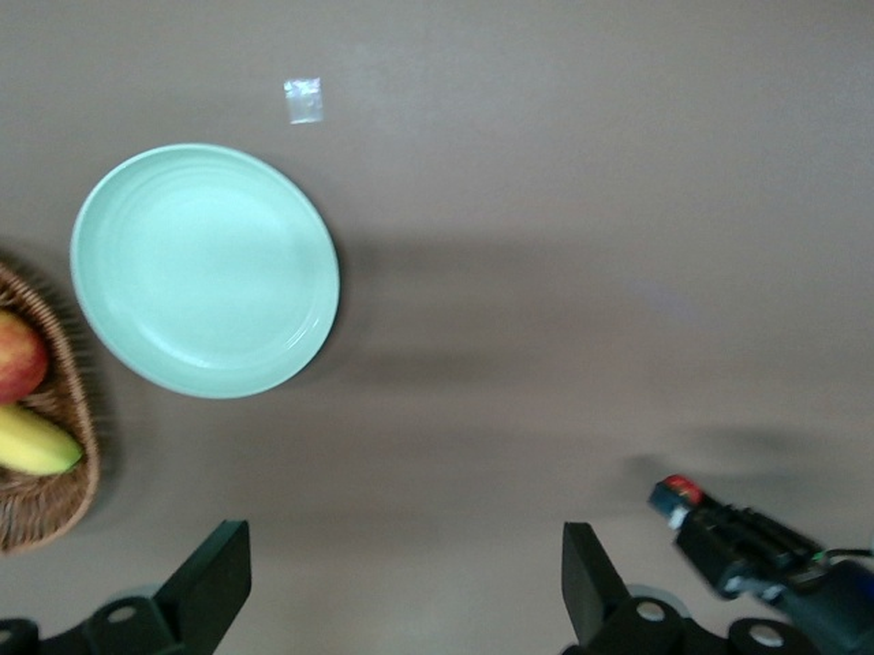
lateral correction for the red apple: left
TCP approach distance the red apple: 9 inches
